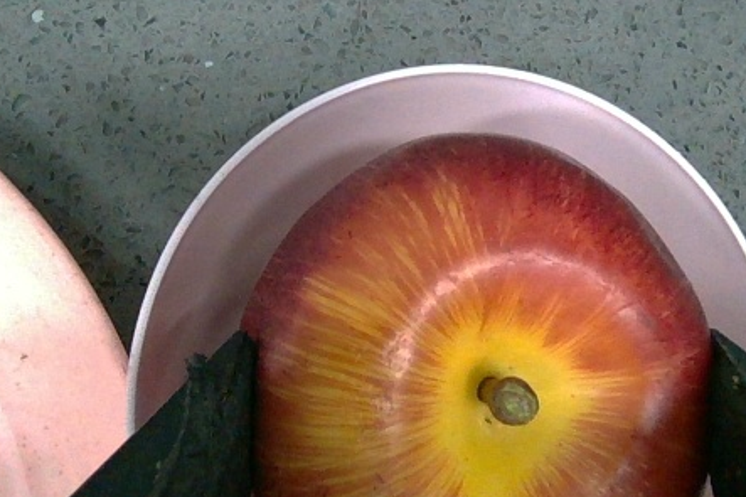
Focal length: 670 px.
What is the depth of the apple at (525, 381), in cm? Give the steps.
Physical size ≈ 6.2 cm
Endpoints: (258, 381), (706, 381)
Apparent size = 706 − 258 = 448 px
Distance from the camera = focal length × physical size / apparent size = 670 × 6.2 / 448 = 9.3 cm
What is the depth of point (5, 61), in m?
0.155
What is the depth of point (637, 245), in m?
0.095
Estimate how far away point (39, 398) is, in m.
0.127
